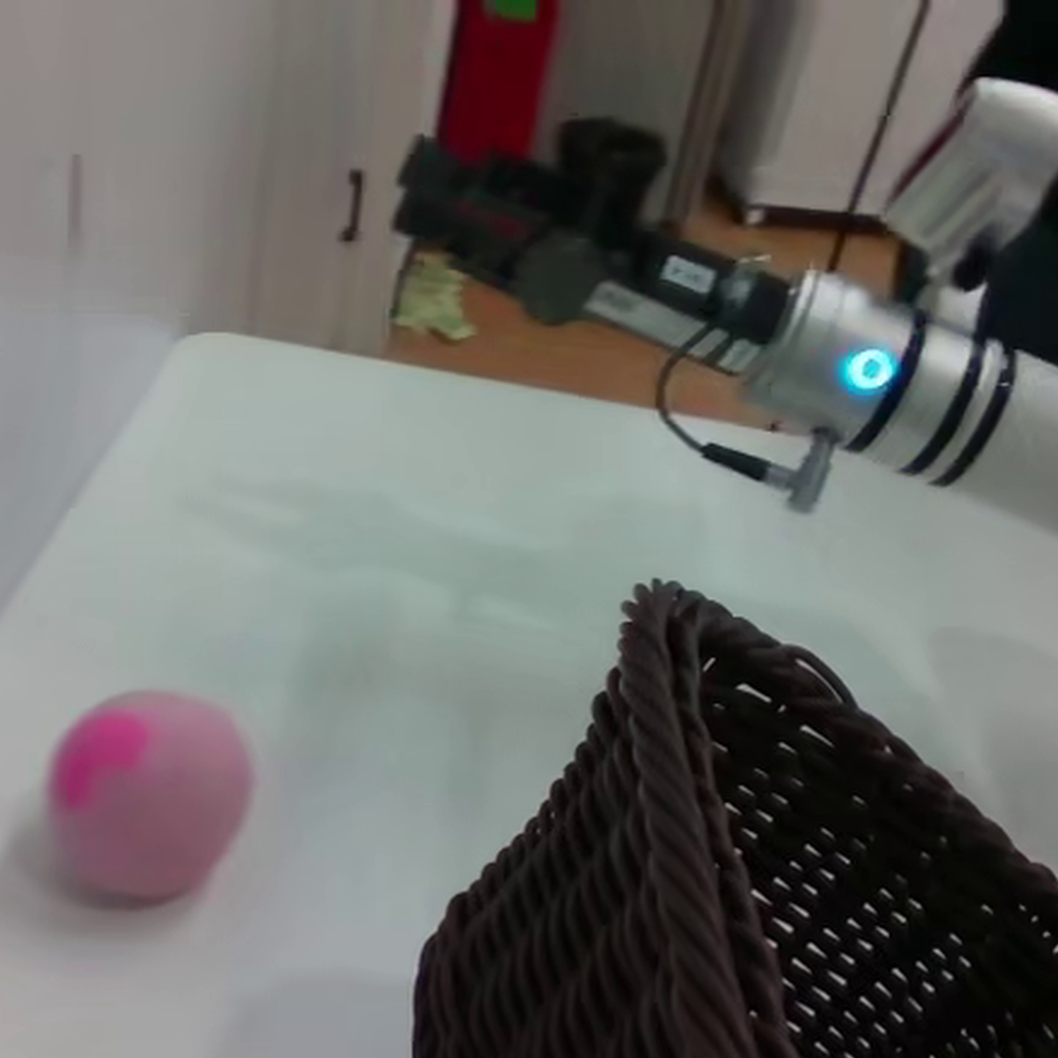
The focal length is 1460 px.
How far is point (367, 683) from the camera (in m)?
0.592
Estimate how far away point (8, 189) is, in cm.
50.8
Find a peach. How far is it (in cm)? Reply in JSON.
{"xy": [148, 796], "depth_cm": 44.4}
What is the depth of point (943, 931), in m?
0.374
